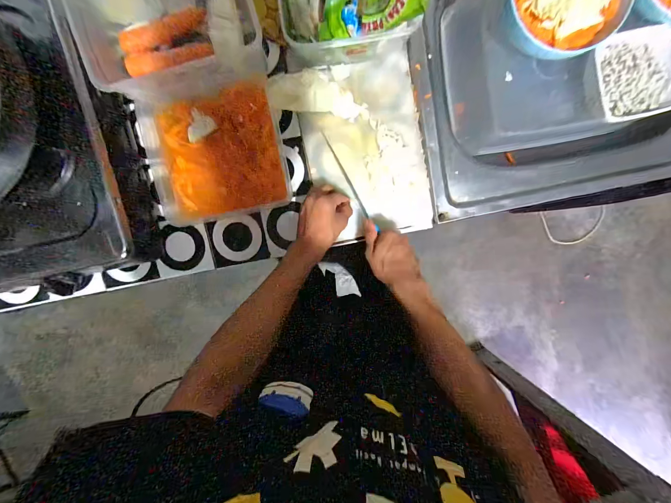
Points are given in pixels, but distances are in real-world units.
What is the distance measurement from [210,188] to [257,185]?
0.076m

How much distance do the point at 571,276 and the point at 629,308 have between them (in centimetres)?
41.3

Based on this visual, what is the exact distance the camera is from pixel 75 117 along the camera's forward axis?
375 millimetres

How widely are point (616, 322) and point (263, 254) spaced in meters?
1.700

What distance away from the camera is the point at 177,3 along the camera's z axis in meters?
0.470

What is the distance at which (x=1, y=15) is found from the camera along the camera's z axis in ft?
1.089

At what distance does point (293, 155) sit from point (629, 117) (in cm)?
50.4

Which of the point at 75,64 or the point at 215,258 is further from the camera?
the point at 215,258

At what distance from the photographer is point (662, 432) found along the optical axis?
142.3 cm

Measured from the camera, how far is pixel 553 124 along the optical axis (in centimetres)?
45.9

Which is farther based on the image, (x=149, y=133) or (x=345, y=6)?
(x=149, y=133)

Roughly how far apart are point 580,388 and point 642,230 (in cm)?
83.6

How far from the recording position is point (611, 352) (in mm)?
1388

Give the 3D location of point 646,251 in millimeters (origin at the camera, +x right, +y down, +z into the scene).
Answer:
(1336, -1, 1222)

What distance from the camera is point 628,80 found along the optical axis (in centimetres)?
40.1

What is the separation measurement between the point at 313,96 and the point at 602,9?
1.309 ft

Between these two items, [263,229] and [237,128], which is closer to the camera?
[237,128]

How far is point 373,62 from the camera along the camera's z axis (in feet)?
1.515

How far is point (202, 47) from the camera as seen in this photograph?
0.486m

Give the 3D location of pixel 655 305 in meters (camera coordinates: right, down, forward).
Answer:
(1.471, 0.250, 1.306)

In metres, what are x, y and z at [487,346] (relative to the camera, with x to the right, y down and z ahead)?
(0.723, 0.452, 1.355)
